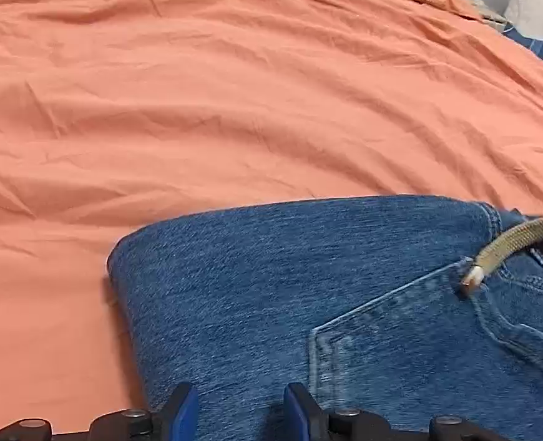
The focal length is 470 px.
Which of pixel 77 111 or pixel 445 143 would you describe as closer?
pixel 77 111

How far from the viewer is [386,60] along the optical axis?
1.750 feet

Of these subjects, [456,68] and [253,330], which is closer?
[253,330]

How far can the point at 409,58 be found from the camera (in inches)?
21.37

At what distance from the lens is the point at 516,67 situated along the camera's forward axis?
0.615m

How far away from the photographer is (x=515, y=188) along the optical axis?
1.248ft

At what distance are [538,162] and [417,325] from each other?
336 millimetres

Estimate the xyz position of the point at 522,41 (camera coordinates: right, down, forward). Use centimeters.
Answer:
(98.0, -73.3, 153.2)

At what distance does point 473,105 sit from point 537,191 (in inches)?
5.98

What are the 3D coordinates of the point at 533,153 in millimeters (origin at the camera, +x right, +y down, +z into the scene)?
(289, -83, 449)

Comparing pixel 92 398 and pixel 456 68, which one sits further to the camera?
pixel 456 68

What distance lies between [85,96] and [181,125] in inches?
3.29

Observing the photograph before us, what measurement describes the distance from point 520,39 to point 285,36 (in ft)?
4.875

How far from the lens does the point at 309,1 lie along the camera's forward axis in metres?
0.655

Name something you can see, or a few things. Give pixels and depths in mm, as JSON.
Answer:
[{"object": "orange duvet", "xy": [51, 102], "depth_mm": 320}]

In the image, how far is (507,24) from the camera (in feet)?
5.049

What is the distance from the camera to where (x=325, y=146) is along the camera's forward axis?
34.7cm

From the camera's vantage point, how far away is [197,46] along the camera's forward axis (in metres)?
0.450
